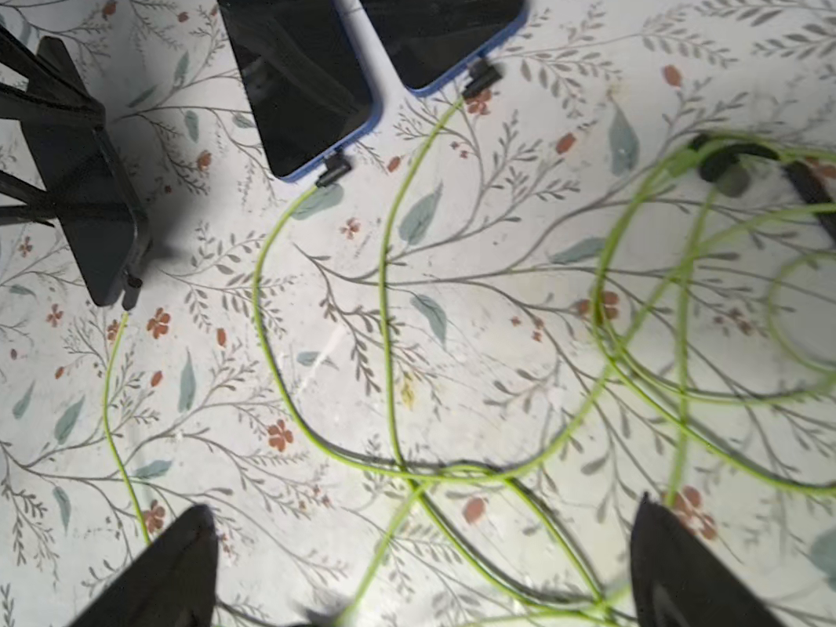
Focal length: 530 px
**Question:** Question for the scene: gripper goes 20 centimeters ahead in its facing direction — is the earphones at column 385, row 296 still beyond it? Write 1 for yes and 0 for no.
**Answer:** 0

**Question:** Is the pointing axis of your fingers within 3 centimeters of the earphones at column 385, row 296? Write 1 for yes and 0 for no.
**Answer:** 0

